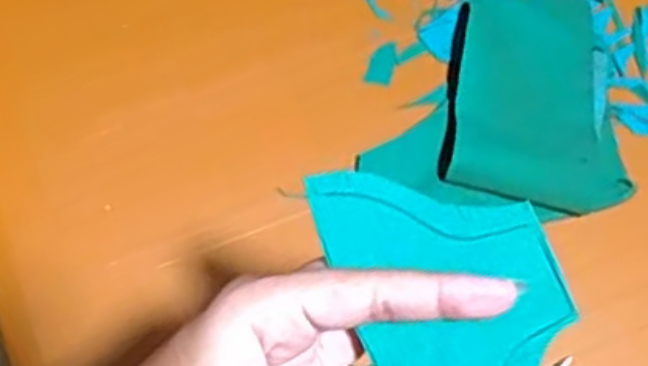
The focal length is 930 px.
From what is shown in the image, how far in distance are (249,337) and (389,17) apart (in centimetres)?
39.5

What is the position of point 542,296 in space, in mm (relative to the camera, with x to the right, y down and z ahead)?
(62, 32, 266)

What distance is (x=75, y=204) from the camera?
0.547 meters

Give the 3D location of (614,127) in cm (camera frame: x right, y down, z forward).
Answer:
(18.2, -3.4, 59.6)

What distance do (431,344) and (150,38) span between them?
1.188 ft

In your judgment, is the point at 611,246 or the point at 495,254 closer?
the point at 495,254

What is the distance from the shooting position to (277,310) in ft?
0.865

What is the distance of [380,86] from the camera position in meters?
0.602

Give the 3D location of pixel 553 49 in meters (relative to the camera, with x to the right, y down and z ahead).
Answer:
(0.143, -0.083, 0.593)

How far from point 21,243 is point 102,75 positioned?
112 millimetres

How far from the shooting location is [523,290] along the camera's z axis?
267 mm

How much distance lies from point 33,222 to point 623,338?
353mm

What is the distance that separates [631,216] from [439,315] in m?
0.351

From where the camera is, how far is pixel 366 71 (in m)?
0.605

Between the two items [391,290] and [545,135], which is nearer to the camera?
[391,290]

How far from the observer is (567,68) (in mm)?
588

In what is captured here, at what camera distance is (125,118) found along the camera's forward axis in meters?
0.566

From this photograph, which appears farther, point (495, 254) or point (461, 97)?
point (461, 97)

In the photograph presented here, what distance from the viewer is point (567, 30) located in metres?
0.602

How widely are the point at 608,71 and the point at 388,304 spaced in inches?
15.34

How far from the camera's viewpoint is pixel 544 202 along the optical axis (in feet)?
1.873
